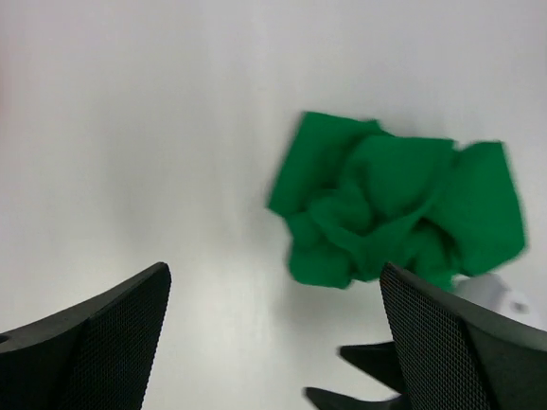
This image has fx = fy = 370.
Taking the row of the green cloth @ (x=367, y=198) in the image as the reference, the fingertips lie below it.
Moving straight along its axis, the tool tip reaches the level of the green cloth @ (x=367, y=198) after 0.138 metres.
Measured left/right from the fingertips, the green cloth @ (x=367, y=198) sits 0.076 metres to the right.
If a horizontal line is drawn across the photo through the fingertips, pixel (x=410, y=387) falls below it.
